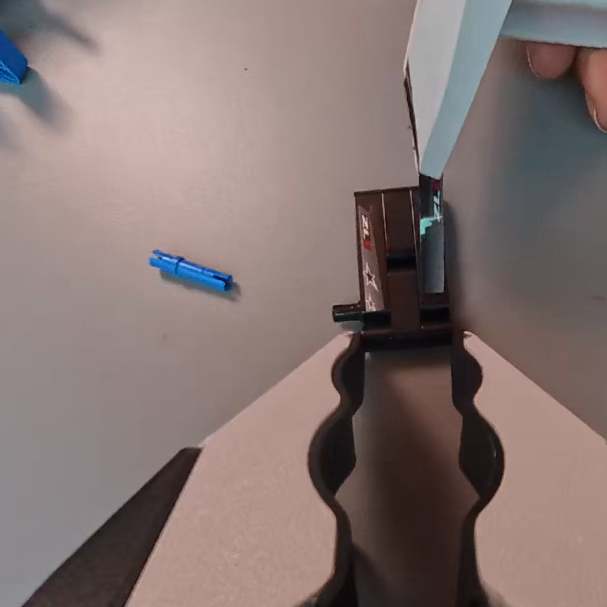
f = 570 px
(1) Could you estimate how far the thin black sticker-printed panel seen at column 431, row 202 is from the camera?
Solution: 15.8cm
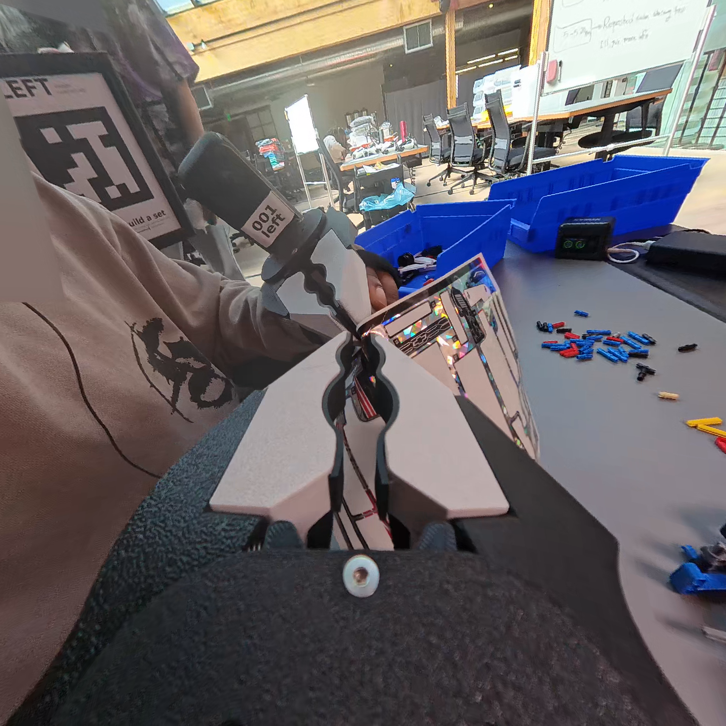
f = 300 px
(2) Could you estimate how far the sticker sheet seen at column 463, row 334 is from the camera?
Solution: 17.0cm
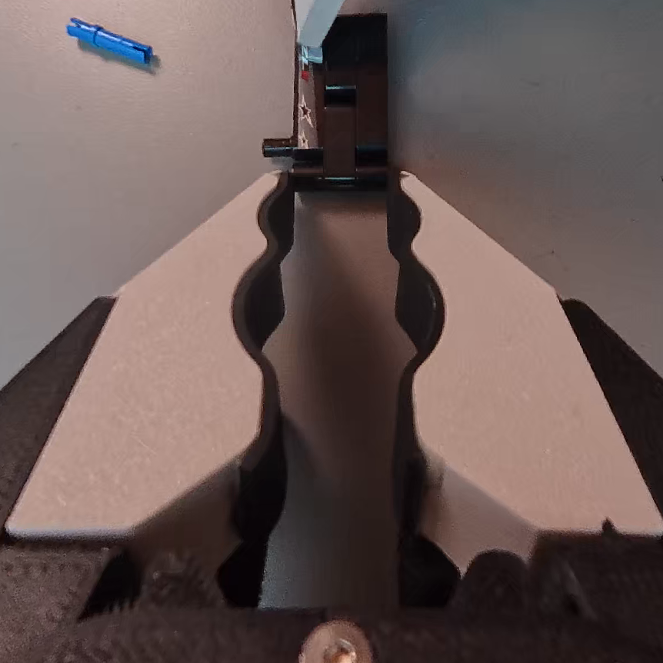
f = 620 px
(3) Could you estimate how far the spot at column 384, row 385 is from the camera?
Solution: 15.1cm
